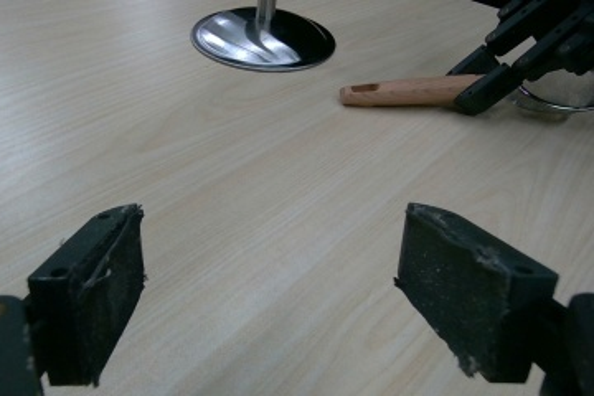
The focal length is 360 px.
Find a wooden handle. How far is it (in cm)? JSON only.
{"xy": [433, 91], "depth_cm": 28.6}
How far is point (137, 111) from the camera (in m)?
0.269
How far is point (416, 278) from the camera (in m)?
0.090
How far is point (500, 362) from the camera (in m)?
0.066
